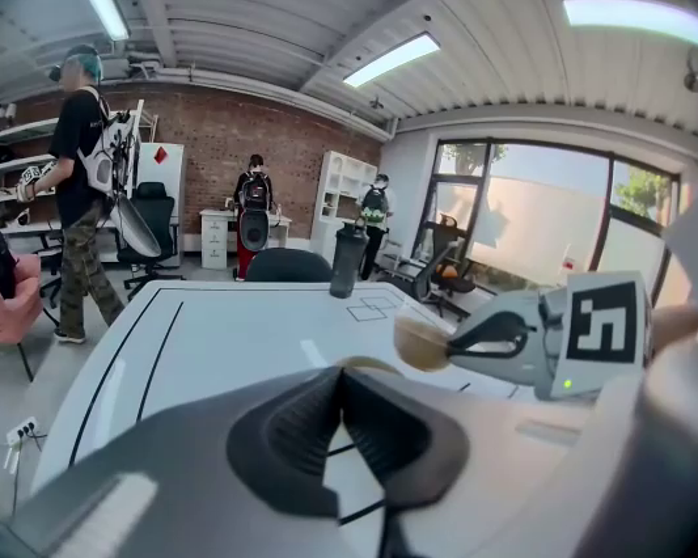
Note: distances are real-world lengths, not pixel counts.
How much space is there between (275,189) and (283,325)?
297.5cm

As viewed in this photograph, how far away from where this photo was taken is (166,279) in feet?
5.338

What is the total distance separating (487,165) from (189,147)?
4146mm

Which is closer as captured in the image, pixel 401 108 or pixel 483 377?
pixel 483 377

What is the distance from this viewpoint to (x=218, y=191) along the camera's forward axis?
7.604 ft

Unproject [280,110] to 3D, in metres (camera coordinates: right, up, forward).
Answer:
(-0.997, 2.535, 2.272)

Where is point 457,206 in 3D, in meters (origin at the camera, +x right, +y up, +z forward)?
(1.715, 1.117, 2.772)

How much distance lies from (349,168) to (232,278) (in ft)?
8.162

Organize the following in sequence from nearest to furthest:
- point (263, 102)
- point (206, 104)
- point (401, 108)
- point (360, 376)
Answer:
point (360, 376) → point (206, 104) → point (263, 102) → point (401, 108)

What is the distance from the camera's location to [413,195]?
120.15 inches

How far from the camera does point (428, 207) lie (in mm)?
3142

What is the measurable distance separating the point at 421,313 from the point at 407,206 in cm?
300.2

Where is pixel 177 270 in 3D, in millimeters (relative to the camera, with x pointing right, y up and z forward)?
(-2144, 81, 1966)

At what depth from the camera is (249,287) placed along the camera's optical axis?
1.648ft

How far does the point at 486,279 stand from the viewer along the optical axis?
2.506 m

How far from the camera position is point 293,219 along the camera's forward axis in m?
3.122

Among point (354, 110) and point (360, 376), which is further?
point (354, 110)

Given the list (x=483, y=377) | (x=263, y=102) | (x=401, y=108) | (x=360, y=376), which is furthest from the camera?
(x=401, y=108)

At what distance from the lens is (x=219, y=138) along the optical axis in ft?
6.585

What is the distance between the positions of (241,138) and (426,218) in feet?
10.442

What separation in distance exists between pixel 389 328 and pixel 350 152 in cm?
360.6

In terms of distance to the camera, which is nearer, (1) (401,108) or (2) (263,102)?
(2) (263,102)

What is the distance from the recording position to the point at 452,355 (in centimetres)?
20.7
